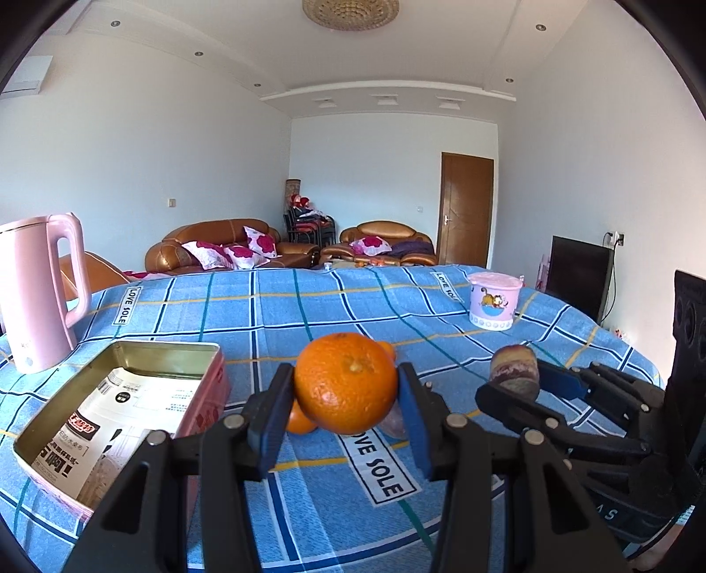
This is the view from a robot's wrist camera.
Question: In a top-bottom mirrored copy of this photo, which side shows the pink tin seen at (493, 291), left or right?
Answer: right

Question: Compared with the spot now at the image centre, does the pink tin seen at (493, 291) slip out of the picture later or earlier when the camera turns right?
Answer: later

